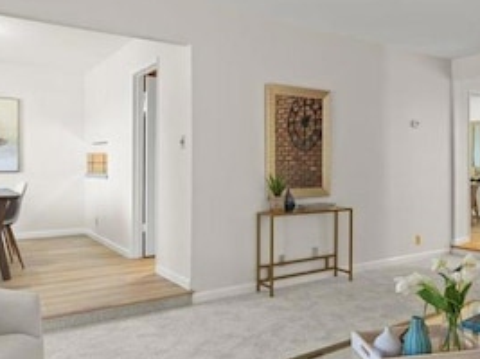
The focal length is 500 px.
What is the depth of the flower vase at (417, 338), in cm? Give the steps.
Opposite edges: (416, 315), (416, 355)
Physical span ≈ 15.7 cm
Apparent span = 355 - 315 = 40 px
Distance = focal length * physical span / apparent span = 500 * 15.7 / 40 = 196.2 cm
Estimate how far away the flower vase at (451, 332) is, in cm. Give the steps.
Opposite edges: (450, 313), (453, 350)
Physical span ≈ 15.4 cm
Apparent span = sqrt((453 - 450)^2 + (350 - 313)^2) = 37 px
Distance = focal length * physical span / apparent span = 500 * 15.4 / 37 = 208.1 cm
